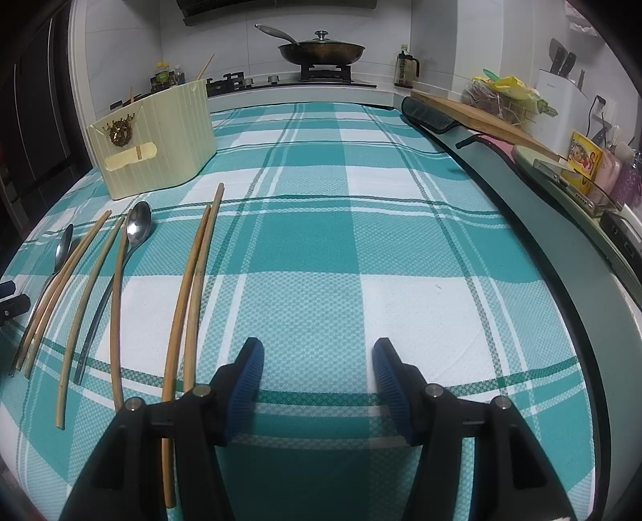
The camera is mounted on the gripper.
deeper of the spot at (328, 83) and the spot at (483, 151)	The spot at (328, 83)
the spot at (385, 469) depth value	8.1cm
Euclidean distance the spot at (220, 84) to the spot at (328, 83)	42.2cm
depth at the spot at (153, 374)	11.0cm
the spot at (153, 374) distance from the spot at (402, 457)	13.6cm
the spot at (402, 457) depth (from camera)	8.4cm
